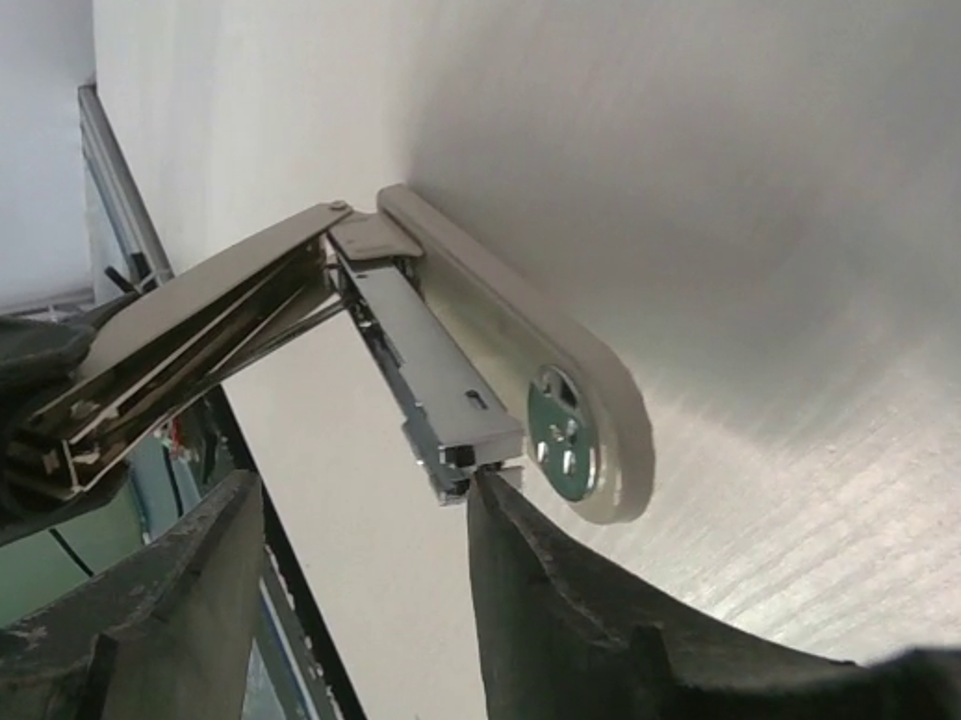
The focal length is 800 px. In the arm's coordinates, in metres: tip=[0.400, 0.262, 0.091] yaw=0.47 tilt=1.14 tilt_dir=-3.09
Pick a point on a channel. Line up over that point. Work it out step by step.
Channel: at (422, 375)
Going straight down, the gripper lands at: (536, 433)
Error right in the image ≈ -0.022 m
Error up in the image ≈ 0.007 m
Image right, in the arm's axes = (cos(yaw), sin(yaw)) = (cos(0.47), sin(0.47)) = (0.892, 0.453)
Image up, in the arm's axes = (-sin(yaw), cos(yaw)) = (-0.453, 0.892)
Move = error right * image right + error up * image up = -0.022 * (0.892, 0.453) + 0.007 * (-0.453, 0.892) = (-0.023, -0.004) m
Goal = tip + move = (0.400, 0.262) + (-0.023, -0.004) = (0.377, 0.258) m
Length of the move = sqrt((-0.023)^2 + (-0.004)^2) = 0.023 m
Lined up to begin with (within 0.02 m)? 0.023 >= 0.02, so no
